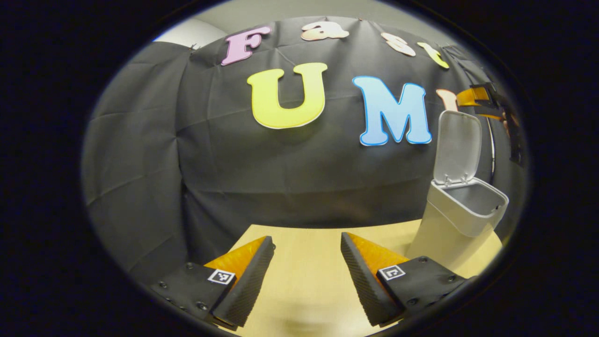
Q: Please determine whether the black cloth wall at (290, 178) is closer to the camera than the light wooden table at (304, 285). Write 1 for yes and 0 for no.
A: 0
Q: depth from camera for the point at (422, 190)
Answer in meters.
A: Depth: 0.566 m.
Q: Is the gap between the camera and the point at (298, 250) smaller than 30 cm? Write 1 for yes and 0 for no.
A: 0
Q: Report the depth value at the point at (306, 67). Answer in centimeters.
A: It's about 49.9 cm away.
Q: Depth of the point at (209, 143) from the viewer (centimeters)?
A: The point at (209, 143) sits about 61.7 cm away.
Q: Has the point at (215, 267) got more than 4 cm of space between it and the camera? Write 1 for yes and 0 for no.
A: 1
